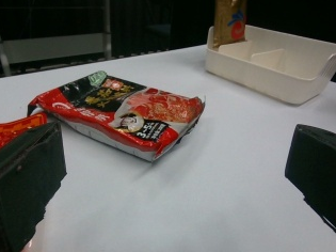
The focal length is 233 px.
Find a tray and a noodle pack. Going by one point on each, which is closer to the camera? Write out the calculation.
Tray: at (273, 83), depth ~ 40.6 cm
Noodle pack: at (121, 114), depth ~ 27.4 cm
Depths: 27.4 < 40.6
Closer to the camera: noodle pack
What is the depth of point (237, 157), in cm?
27.4
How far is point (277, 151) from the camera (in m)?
0.29
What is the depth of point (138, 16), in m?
2.42
